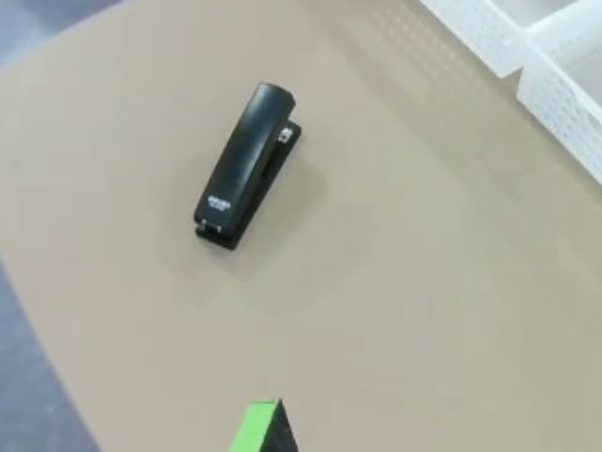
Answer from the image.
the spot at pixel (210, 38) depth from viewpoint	59.2 centimeters.
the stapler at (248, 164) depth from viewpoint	47.3 centimeters.
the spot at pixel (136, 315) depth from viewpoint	47.1 centimeters.
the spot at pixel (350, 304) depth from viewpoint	47.6 centimeters.
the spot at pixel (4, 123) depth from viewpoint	54.7 centimeters.
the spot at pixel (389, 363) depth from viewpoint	45.5 centimeters.
